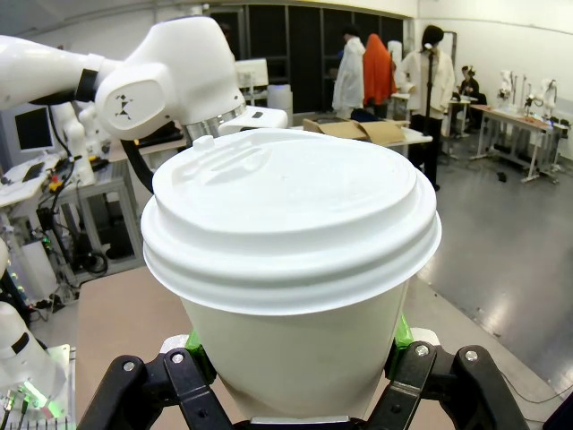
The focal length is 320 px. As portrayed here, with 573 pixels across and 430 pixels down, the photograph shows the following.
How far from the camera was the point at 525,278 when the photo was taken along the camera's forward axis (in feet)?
6.599

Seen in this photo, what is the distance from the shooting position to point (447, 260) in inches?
89.83

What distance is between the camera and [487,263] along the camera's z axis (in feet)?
7.219

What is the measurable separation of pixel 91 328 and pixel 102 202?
2169mm

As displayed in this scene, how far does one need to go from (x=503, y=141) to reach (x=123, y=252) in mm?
5549

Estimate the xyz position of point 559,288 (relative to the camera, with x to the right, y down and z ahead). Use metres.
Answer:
(2.100, 0.505, 1.846)

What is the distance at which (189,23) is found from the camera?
298 mm

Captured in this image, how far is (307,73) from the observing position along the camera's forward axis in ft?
20.888

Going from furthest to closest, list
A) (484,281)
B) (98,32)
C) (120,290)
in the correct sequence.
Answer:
1. (98,32)
2. (484,281)
3. (120,290)

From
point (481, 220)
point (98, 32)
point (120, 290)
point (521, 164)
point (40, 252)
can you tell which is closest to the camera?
point (120, 290)

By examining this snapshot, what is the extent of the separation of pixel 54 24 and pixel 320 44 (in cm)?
532.1

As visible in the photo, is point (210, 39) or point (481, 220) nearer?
point (210, 39)

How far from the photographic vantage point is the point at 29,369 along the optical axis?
1.664ft

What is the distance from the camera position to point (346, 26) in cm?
316.8

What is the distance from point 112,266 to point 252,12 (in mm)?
5438

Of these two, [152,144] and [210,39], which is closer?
[210,39]

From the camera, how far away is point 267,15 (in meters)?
5.517

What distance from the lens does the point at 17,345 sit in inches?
19.22

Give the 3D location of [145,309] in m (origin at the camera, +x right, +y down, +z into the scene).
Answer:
(-0.314, 0.194, 0.666)

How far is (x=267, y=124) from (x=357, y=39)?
11.131ft

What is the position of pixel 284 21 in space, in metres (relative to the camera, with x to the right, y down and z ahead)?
(-0.042, -4.029, 5.692)

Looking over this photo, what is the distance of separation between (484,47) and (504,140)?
1.961 metres
